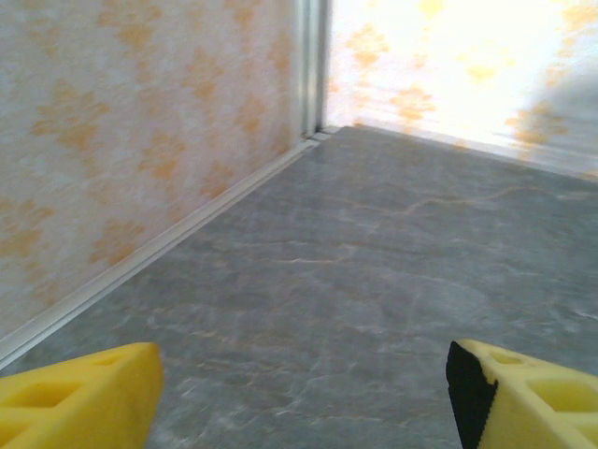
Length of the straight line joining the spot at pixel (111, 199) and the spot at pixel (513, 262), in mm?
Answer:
340
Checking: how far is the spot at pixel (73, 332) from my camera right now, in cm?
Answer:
23.2
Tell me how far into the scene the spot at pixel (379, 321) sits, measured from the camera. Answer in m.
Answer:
0.239
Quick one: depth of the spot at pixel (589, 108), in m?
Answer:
0.383
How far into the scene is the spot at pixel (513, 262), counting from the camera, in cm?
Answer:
28.3
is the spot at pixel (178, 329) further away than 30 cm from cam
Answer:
no
